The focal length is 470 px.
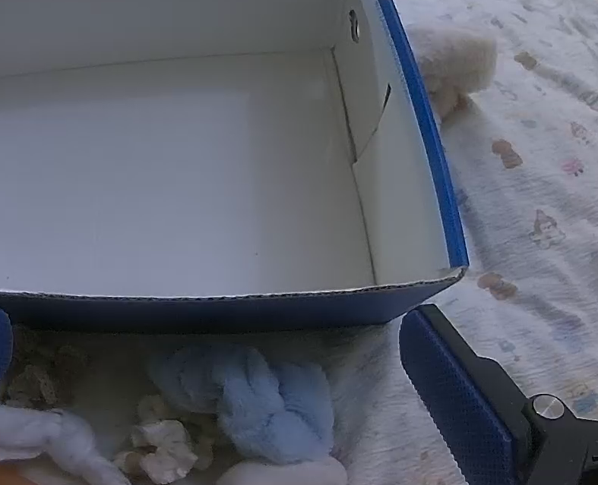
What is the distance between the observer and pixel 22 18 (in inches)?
10.73

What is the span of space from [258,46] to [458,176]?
18.4cm

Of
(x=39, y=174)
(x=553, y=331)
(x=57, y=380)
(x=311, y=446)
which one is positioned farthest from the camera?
(x=39, y=174)

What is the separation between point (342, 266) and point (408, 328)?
0.176 metres

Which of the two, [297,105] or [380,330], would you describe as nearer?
[380,330]

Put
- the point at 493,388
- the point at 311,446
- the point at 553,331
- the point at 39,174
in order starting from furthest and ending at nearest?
the point at 39,174, the point at 553,331, the point at 311,446, the point at 493,388

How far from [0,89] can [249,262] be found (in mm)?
261

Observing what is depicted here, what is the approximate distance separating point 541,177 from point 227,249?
251mm

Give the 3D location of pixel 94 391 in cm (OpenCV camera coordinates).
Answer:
(-11.0, 8.7, 23.6)

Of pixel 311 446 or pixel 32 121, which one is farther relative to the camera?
pixel 32 121

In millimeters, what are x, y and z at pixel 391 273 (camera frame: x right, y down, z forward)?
(52, 18, 259)

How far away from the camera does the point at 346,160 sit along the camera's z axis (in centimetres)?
31.7

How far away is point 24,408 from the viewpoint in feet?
0.672

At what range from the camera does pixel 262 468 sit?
18.5cm

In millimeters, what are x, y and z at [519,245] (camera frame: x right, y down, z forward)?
(157, 7, 307)

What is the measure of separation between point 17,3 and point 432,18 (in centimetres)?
45.0

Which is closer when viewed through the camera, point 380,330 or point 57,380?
point 57,380

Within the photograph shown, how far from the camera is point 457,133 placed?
36.0cm

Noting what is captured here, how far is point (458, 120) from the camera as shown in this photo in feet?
1.205

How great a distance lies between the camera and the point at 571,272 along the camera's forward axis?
0.956 ft

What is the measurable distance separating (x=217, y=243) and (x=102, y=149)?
112 millimetres

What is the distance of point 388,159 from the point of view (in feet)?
0.830

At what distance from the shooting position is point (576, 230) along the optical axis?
12.20 inches
